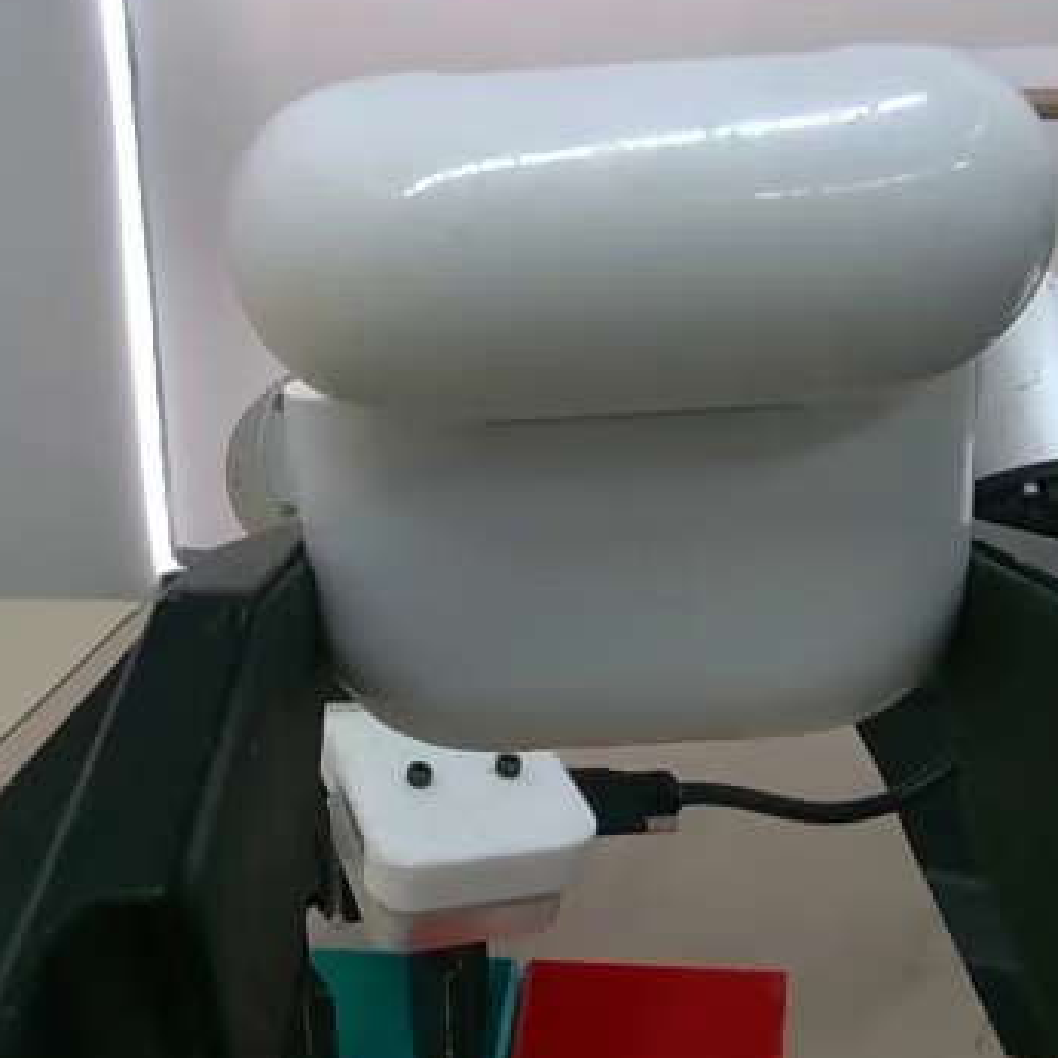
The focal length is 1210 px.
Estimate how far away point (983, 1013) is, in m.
0.353
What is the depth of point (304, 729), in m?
0.091
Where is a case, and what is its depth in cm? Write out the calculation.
Position in the image: (637, 524)
Opposite edges: (287, 424), (974, 383)
Apparent span = √((974 - 287)² + (424 - 383)²) = 688 px
Real span ≈ 4.9 cm
Depth = focal length · real span / apparent span = 1210 · 4.9 / 688 = 8.6 cm
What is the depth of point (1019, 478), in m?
0.302
